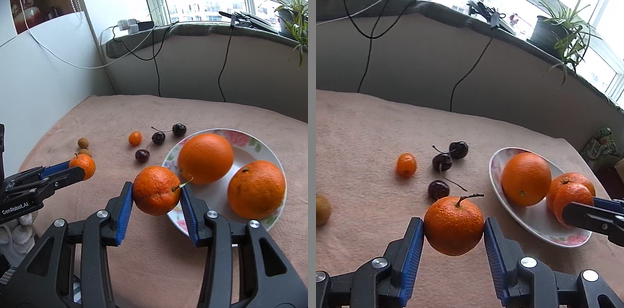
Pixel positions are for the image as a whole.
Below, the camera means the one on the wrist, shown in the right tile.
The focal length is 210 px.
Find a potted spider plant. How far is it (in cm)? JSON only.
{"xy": [564, 28], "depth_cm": 42.0}
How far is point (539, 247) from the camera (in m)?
0.226
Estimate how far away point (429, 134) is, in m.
0.320
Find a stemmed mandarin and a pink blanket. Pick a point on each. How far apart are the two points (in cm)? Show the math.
Stemmed mandarin: at (453, 226), depth ≈ 11.1 cm
Pink blanket: at (339, 134), depth ≈ 24.8 cm
Gap in the image plane ≈ 17.1 cm
Depth gap = 24.8 - 11.1 = 13.7 cm
Total distance = √(gap in the image plane² + depth gap²) = √(17.1² + 13.7²) = 21.9 cm
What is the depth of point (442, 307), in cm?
14.5
